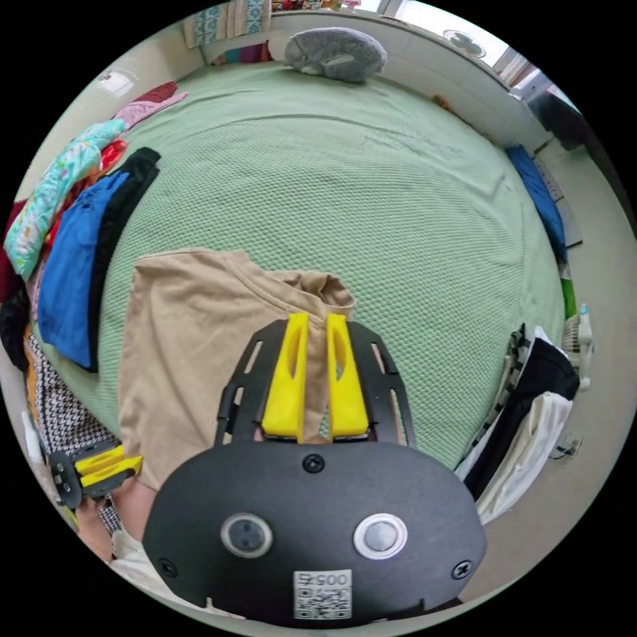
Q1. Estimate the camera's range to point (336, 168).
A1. Somewhere near 21.2 cm.

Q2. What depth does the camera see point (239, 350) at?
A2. 17.1 cm or so.

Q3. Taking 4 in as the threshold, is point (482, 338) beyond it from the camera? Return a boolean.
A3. true

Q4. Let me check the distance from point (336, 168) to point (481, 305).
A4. Best guess: 29.0 cm.

